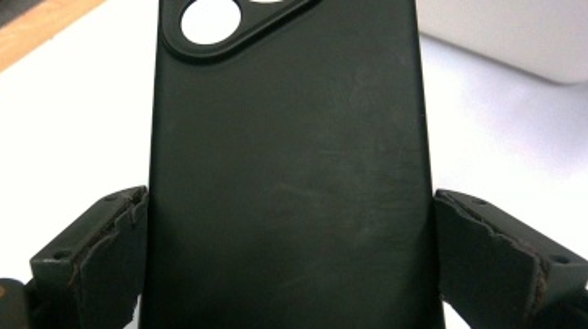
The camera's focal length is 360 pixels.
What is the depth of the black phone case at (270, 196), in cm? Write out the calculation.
Physical span ~ 6.9 cm
Edge pixels: (151, 196), (431, 196)
Span in the image = 431 - 151 = 280 px
Distance from the camera = focal length * physical span / span in the image = 360 * 6.9 / 280 = 8.9 cm
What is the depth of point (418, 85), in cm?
9.2
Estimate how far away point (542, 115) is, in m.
0.219
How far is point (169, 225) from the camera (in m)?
0.087
